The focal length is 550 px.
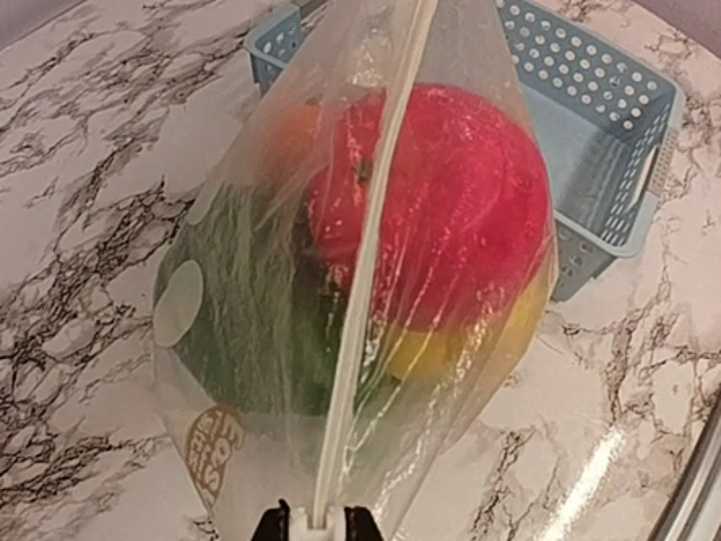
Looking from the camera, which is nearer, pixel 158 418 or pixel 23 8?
pixel 158 418

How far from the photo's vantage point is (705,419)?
1.110 feet

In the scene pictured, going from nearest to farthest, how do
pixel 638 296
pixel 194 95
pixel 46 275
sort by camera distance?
pixel 46 275, pixel 638 296, pixel 194 95

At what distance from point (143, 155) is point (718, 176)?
52.8 cm

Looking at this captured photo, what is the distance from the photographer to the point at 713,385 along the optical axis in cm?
35.2

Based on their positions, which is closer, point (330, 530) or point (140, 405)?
point (330, 530)

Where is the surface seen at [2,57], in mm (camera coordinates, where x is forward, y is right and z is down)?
(446, -363, -216)

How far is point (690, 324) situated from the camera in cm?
37.5

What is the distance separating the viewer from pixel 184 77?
1.460 ft

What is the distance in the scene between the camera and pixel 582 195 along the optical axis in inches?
16.52

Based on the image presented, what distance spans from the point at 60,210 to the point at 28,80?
0.570 feet

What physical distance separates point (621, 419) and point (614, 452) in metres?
0.023

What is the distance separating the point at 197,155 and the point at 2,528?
0.994 feet

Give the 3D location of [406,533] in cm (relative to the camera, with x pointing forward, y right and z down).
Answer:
(29.1, 2.9, 15.1)

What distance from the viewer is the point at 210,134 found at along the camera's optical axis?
415 millimetres

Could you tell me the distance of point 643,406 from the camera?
34.0 centimetres

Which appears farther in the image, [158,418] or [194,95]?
[194,95]

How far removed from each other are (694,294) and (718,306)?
0.026m

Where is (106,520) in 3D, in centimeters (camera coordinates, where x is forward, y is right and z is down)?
(27.4, -14.5, 14.8)

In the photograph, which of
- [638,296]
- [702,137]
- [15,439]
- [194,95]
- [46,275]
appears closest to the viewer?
[15,439]

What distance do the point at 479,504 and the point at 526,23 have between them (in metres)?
0.379

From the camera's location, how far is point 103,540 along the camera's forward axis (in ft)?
0.879

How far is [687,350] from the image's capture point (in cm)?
36.4
